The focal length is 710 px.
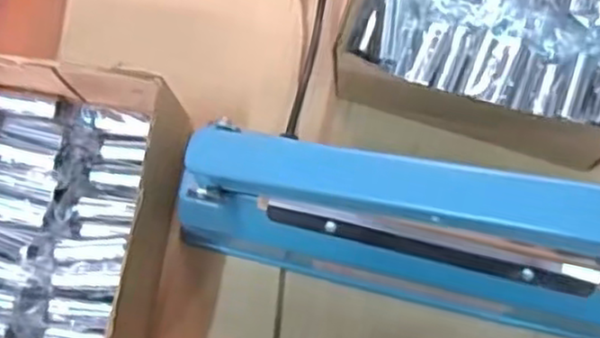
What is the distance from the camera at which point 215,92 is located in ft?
1.730

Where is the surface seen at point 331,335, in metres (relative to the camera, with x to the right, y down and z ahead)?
(0.022, 0.114, 0.482)

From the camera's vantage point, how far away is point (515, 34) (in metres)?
0.471

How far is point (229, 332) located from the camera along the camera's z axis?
1.604ft

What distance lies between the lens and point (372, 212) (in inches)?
16.94

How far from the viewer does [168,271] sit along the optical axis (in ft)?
1.642

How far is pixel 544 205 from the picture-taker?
16.24 inches

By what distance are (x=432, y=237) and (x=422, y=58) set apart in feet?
0.405

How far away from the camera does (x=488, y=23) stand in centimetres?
47.6

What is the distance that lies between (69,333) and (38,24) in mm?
251

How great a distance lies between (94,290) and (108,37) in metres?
0.194

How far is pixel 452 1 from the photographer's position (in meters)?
0.481

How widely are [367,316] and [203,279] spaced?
118 millimetres

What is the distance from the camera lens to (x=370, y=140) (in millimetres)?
518

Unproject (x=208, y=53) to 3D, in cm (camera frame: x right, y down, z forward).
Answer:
(-6.9, -8.7, 53.6)

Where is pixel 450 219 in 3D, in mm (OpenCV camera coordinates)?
(92, 31, 428)
